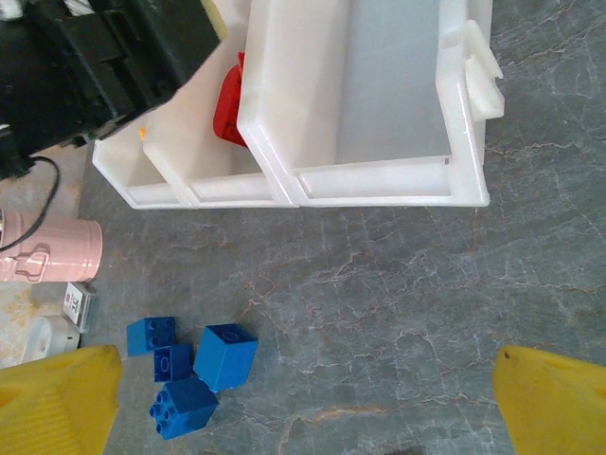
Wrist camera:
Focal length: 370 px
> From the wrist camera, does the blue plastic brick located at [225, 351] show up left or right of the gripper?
left
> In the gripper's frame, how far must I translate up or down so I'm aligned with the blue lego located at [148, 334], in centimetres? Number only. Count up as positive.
-17.7
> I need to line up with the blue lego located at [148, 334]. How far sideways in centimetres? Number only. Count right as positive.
-15.3
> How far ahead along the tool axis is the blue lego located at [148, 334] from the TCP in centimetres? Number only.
20.3
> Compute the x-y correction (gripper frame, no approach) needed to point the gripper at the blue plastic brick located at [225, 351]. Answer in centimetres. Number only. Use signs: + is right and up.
(-6.1, -13.3)
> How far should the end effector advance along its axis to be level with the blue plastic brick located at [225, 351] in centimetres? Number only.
13.8
